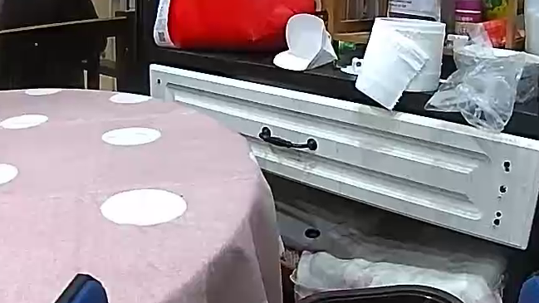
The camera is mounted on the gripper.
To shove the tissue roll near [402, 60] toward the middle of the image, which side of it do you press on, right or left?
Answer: right
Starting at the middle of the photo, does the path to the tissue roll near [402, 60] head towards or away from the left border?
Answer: away from
